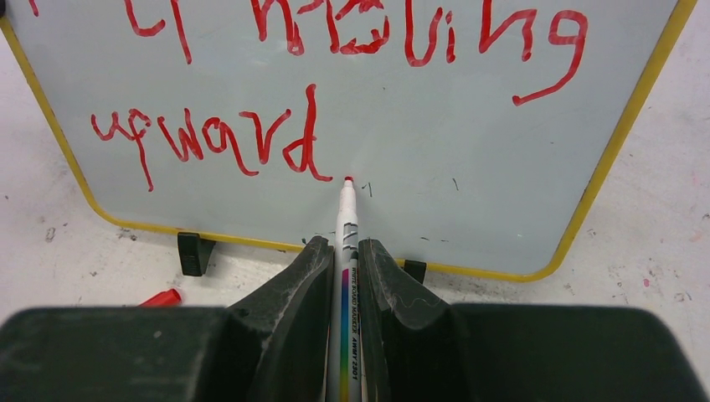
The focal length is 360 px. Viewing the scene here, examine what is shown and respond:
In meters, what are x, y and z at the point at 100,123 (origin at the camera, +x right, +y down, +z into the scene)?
(-0.140, -0.043, 0.200)

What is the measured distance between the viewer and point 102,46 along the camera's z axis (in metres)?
0.17

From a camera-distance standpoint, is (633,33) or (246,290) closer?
(633,33)

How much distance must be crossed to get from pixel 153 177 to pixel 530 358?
9.15 inches

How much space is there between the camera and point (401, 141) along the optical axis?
6.96 inches

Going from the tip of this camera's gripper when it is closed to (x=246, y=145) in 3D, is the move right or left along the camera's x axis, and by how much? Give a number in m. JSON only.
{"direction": "left", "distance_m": 0.053}

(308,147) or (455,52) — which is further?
(308,147)

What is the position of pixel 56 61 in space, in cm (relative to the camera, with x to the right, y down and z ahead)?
(-15.0, -7.0, 18.2)

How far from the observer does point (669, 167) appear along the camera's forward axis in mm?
273

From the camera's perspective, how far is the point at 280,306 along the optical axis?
0.251 ft

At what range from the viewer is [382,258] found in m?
0.11

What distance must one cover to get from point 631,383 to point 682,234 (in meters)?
0.30

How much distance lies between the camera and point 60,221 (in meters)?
0.27

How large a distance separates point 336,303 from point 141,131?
0.512 ft

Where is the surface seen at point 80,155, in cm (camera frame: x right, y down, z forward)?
(-16.4, -2.7, 21.7)

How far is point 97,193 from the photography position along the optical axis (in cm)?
23.4

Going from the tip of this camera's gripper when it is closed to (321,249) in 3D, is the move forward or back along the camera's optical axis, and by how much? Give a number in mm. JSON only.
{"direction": "back", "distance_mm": 30}

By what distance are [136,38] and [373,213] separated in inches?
5.73

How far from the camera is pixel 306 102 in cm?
17.3

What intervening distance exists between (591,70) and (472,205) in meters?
0.08

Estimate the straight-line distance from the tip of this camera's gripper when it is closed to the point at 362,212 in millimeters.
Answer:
59

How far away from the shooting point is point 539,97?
0.504ft

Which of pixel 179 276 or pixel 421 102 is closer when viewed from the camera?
pixel 421 102

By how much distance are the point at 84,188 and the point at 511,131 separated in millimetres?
256

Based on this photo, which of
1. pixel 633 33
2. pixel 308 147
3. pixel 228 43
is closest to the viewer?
pixel 633 33

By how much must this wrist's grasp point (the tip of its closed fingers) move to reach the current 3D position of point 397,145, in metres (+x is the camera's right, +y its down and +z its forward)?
(0.025, -0.045, 0.029)

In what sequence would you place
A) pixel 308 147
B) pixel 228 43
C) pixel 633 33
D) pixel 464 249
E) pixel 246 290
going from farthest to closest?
pixel 246 290
pixel 464 249
pixel 308 147
pixel 228 43
pixel 633 33
